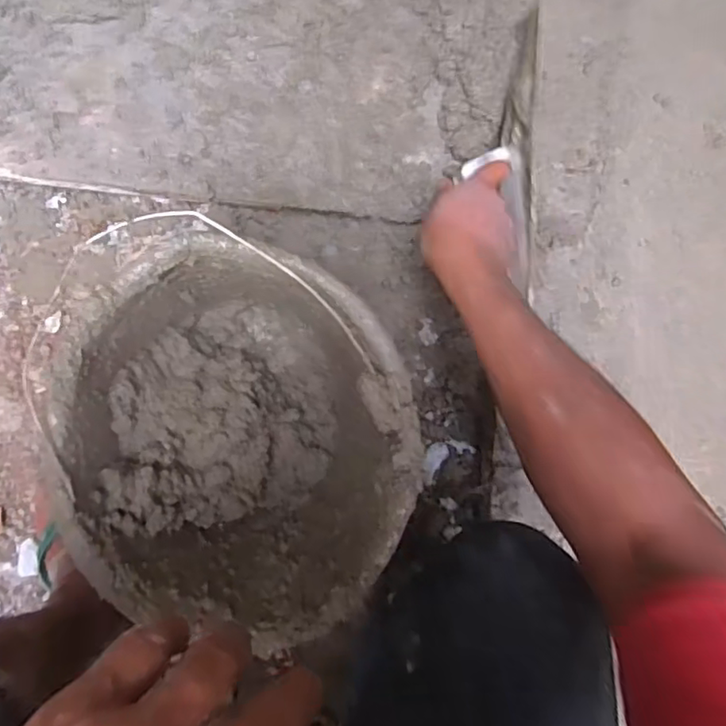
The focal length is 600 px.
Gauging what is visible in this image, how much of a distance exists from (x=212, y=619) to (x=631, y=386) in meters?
0.485

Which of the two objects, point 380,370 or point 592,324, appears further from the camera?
point 592,324

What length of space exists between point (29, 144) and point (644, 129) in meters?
0.648

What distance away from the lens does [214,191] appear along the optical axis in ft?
1.942

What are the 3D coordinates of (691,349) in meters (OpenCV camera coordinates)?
(0.352, -0.023, 0.702)

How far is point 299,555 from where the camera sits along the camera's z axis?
554 millimetres

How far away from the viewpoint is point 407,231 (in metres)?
0.650

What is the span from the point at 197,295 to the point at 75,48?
0.285 meters

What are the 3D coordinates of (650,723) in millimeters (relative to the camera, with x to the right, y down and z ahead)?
(124, 154, 310)

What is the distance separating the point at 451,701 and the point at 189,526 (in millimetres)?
261

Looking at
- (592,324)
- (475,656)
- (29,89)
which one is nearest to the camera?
(475,656)

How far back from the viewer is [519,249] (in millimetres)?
554

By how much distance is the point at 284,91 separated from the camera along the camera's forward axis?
23.20 inches

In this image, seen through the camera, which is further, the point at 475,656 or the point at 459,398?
the point at 459,398

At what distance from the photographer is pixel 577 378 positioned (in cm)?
44.5

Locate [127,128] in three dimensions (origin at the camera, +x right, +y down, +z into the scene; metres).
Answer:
(-0.243, -0.242, 0.564)

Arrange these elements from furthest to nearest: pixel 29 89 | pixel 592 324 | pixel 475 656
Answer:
pixel 592 324 → pixel 29 89 → pixel 475 656

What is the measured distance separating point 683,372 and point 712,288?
0.096 m

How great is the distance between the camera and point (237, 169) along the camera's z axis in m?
0.590

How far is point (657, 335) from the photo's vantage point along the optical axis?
0.692 meters

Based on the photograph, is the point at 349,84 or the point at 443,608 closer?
the point at 443,608

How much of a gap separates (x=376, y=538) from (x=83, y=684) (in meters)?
0.315

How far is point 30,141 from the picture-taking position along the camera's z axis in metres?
0.550
